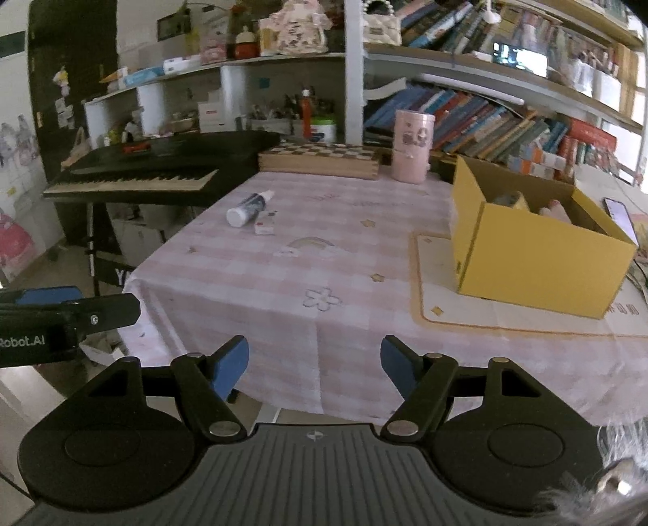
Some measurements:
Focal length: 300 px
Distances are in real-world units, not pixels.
Please estimate how far the point at (207, 68) lies from the point at (296, 259). Reply in plain English.
distance from the point at (207, 68) to the point at (296, 259) is roughly 31.8 inches

How far is the point at (430, 391) to the point at (285, 239)? Reply in plain English.
The distance of the point at (430, 391) from the point at (285, 239) is about 15.0 inches.

Can you tell how far the point at (171, 67) is from the camera? Reply in plain English.
The point at (171, 67) is at a depth of 31.5 inches.

Say how far the point at (197, 84) is from the point at (171, 67). Reply in plain English.
In the real scene, the point at (197, 84) and the point at (171, 67) are separated by 10.0 inches, point to point.

